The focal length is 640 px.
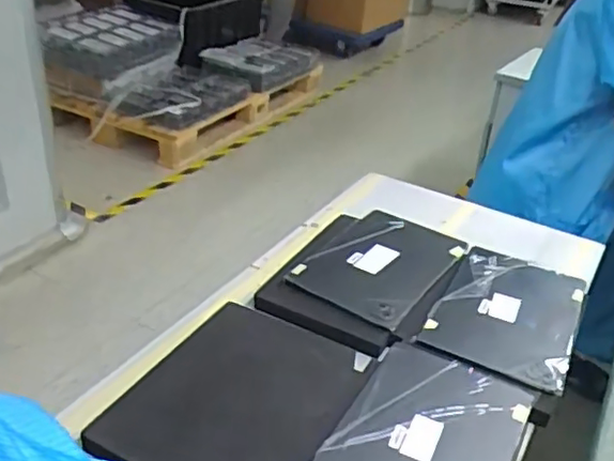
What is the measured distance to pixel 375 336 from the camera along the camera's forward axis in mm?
770

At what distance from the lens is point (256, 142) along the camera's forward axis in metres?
2.437

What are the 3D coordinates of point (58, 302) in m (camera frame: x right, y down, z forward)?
(-0.666, 0.192, 1.710)

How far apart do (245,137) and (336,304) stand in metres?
1.757

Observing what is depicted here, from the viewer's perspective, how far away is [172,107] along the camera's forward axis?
90.50 inches

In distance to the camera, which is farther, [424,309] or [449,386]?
[424,309]

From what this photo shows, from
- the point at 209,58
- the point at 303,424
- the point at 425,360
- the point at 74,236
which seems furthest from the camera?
the point at 209,58

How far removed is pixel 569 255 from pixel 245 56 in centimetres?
168.1

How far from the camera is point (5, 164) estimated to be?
1.508 metres

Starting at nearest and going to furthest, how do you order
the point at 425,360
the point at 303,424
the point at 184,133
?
the point at 303,424 → the point at 425,360 → the point at 184,133

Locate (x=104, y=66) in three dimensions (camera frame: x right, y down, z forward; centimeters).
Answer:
(-68.9, -55.7, 217.8)

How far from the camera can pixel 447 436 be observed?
2.114 ft

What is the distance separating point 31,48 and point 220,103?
3.276 ft

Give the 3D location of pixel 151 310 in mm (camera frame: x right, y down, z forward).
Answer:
(-397, 205, 1631)

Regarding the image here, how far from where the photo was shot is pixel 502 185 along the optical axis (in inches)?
51.81

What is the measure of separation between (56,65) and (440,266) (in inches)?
71.34

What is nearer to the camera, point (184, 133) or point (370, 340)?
point (370, 340)

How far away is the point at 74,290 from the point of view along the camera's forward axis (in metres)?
1.704

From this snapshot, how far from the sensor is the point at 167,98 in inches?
90.92

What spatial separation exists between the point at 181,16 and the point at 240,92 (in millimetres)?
330

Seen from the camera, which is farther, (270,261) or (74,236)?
(74,236)

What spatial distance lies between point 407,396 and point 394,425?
0.145 ft

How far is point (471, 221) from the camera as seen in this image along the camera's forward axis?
1021 millimetres
